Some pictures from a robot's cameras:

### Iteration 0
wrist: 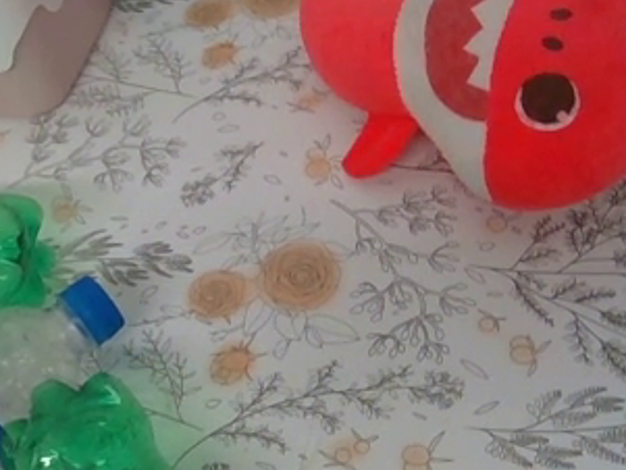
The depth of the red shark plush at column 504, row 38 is 358 mm.
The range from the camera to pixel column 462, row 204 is 417 mm.

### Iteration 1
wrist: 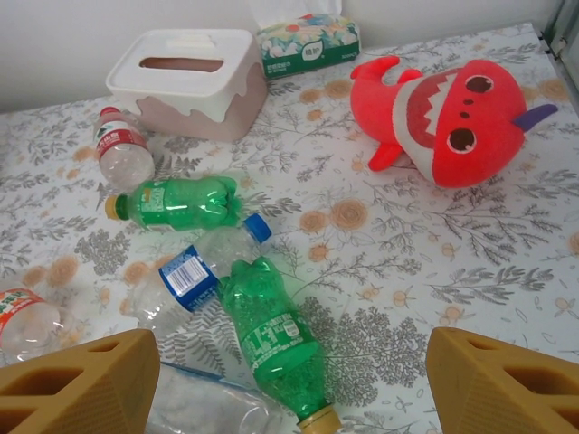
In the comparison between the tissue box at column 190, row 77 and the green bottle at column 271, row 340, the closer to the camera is the green bottle.
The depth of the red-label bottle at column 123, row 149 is 426 mm.

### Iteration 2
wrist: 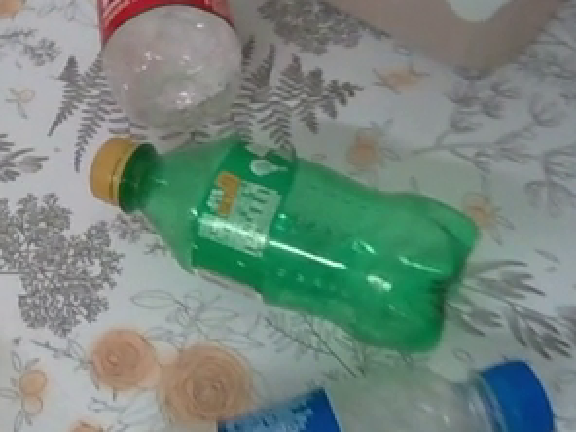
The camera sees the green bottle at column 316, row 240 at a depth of 288 mm.

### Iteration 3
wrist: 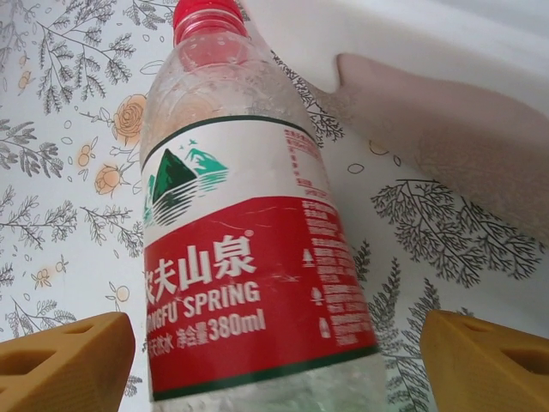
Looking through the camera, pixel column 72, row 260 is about 191 mm away.
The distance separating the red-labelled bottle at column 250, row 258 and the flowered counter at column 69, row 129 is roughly 199 mm.
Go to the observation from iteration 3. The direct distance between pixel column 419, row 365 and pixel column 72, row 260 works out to 183 mm.

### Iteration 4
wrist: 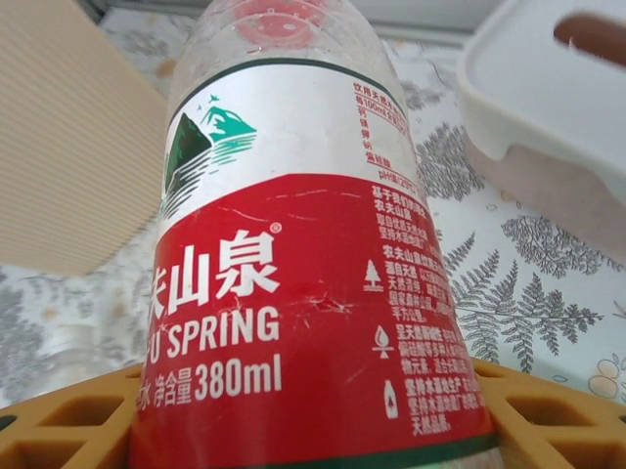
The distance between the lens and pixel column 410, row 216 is 71 mm.
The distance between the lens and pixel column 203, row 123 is 70 mm.
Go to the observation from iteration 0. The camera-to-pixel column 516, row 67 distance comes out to 353 mm.
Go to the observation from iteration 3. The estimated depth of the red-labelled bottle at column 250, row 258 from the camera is 73 mm.
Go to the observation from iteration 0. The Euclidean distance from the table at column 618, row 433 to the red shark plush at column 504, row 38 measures 169 mm.
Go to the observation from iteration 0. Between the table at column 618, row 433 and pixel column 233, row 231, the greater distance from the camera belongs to pixel column 233, row 231.
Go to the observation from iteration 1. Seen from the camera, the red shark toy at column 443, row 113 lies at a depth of 328 mm.
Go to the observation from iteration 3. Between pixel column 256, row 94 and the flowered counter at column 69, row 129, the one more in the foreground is pixel column 256, row 94.
